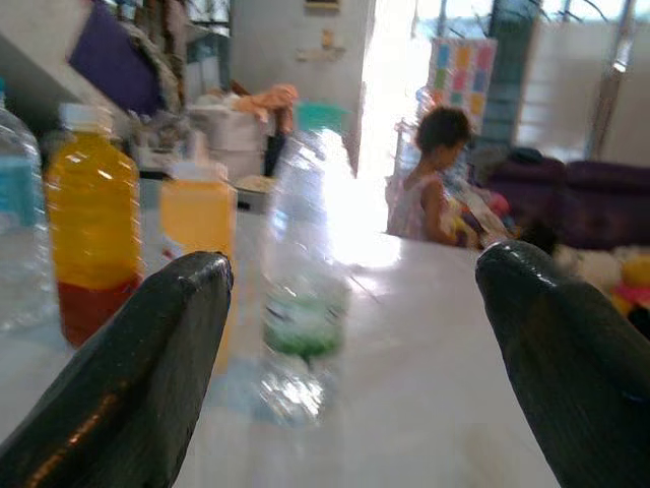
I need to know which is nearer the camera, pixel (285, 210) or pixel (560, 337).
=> Pixel (560, 337)
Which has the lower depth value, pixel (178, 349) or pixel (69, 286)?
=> Pixel (178, 349)
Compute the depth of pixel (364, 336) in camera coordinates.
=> About 404 mm
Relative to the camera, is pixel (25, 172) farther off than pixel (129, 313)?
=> Yes
